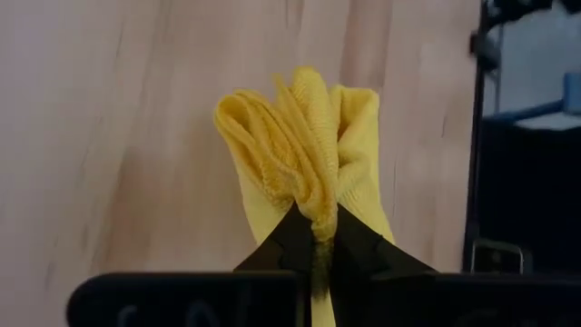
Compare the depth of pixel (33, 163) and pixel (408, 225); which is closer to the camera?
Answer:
Pixel (33, 163).
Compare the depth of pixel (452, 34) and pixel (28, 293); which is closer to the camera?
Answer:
Pixel (28, 293).
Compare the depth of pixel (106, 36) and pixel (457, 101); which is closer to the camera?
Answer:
Pixel (106, 36).
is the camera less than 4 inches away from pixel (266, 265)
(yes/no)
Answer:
Yes.
